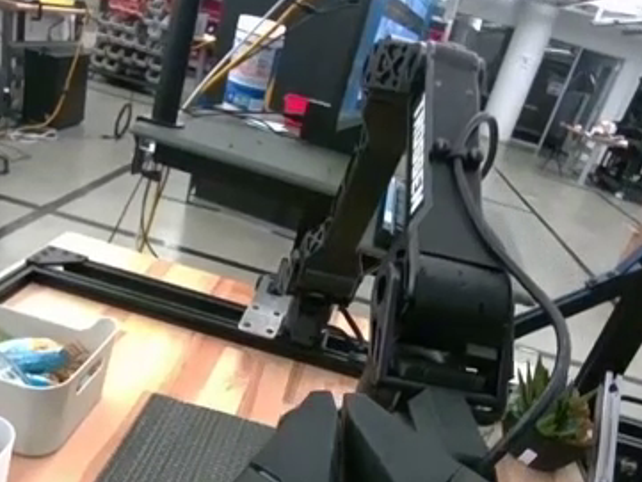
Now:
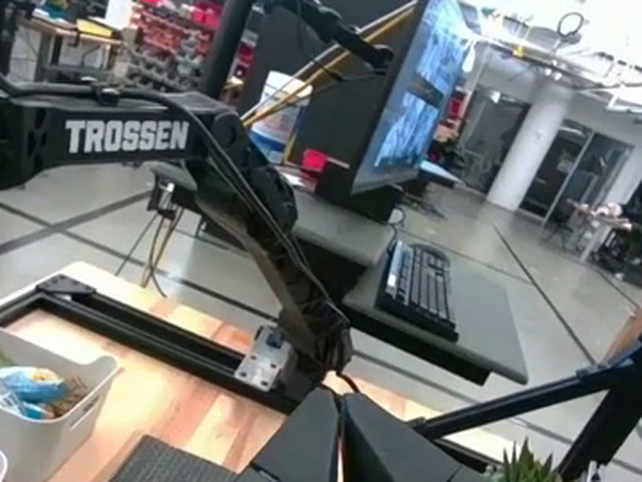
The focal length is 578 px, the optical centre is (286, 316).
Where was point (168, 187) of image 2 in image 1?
[149, 147]
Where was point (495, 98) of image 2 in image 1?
[477, 26]
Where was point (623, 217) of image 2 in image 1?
[618, 135]
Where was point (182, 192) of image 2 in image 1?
[165, 151]
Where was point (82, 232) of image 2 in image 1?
[72, 210]
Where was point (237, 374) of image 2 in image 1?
[241, 325]
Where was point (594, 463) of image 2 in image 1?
[610, 373]
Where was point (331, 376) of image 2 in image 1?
[336, 315]
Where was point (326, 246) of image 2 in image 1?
[315, 187]
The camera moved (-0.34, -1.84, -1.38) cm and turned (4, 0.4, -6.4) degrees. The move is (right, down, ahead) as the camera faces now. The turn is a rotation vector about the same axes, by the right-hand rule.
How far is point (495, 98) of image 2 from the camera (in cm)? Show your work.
Same point in image 1: (477, 26)
Lens distortion: small
With the camera's turn undone = (477, 26) rotated by (-4, -0.4, 6.4) degrees = (495, 97)
Parallax in y = 97 - 98 = -1 px, too small to triangulate
Depth by eye ≈ 471.9 cm
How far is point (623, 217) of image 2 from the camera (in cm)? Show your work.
Same point in image 1: (618, 135)
Lens distortion: small
With the camera's turn undone = (618, 135) rotated by (-4, -0.4, 6.4) degrees = (623, 216)
Parallax in y = 216 - 217 = -1 px, too small to triangulate
Depth by eye ≈ 452.4 cm
